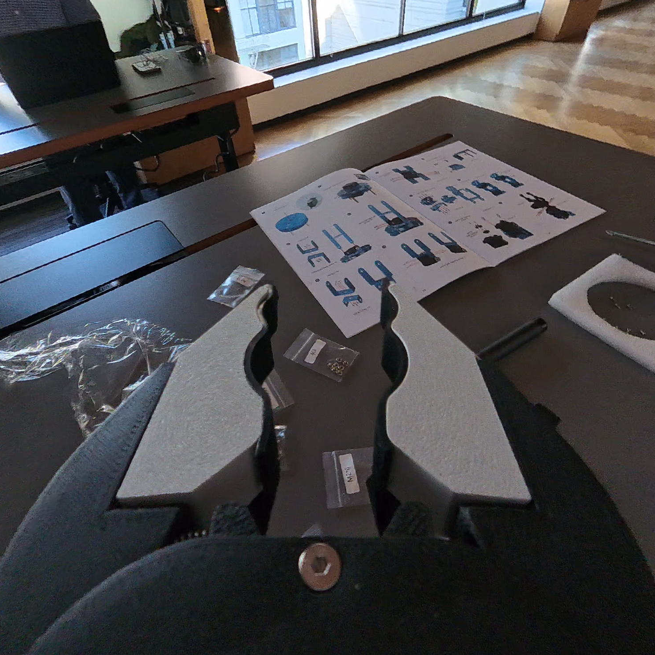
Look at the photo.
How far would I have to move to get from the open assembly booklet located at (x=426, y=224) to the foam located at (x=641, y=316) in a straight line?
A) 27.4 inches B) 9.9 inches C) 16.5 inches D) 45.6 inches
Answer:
B
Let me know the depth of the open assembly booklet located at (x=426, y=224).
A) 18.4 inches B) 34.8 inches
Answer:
A
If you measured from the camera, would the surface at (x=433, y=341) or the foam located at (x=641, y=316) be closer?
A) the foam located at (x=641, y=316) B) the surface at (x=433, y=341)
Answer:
B
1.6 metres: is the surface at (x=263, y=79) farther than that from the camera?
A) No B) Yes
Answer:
A
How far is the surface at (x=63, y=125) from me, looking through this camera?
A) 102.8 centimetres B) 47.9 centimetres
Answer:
A
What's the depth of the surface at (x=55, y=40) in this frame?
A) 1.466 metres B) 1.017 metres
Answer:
B
